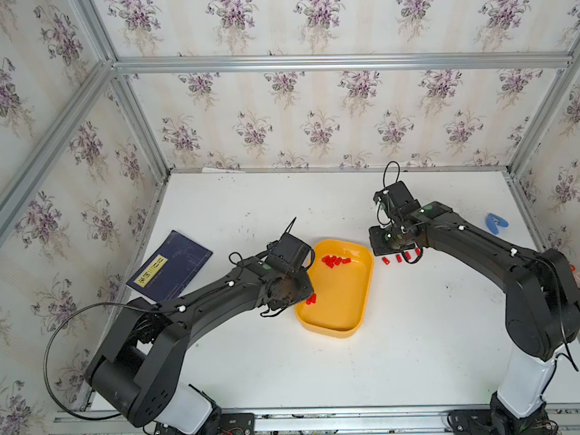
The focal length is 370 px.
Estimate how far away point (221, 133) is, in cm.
116.4
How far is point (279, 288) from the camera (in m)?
0.659
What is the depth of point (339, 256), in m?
1.007
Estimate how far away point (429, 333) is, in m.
0.886
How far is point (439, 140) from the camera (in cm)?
119.9
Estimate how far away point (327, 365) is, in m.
0.838
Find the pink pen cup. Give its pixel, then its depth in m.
(578, 281), 0.851 m
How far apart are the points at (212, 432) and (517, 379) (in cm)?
53.5
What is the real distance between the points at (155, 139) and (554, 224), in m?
1.246
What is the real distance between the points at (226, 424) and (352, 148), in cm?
83.3
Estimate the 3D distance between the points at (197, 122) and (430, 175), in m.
0.770
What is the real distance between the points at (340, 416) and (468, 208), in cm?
69.3
